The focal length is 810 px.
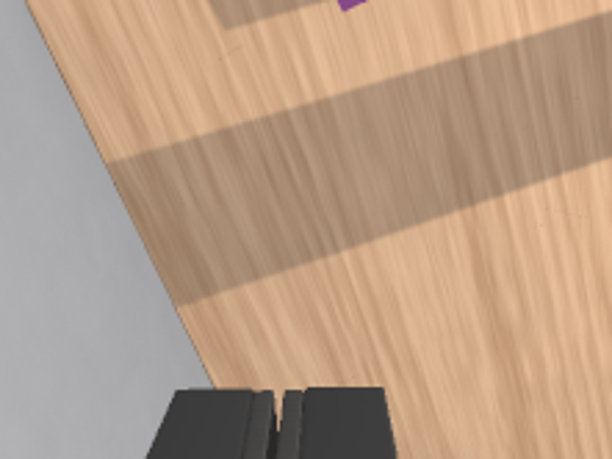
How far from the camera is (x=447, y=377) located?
484 mm

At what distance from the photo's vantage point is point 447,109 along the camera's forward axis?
0.401m

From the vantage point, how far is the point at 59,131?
3.286 ft

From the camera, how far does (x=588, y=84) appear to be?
0.392 metres

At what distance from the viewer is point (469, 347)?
18.57 inches

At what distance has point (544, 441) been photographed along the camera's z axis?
50.7 cm

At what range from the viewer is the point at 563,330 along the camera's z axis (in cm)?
46.4
